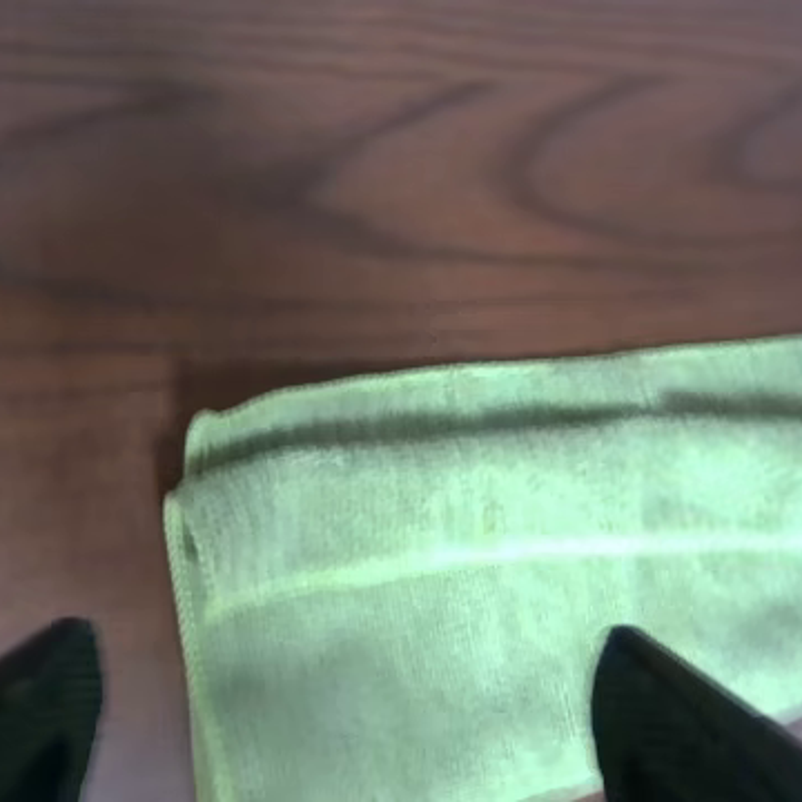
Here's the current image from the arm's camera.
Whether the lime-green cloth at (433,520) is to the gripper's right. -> Yes.
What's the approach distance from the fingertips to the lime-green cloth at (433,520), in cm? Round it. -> 11 centimetres.
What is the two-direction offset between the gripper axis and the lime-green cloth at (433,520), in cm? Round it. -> Right 3 centimetres and down 6 centimetres.
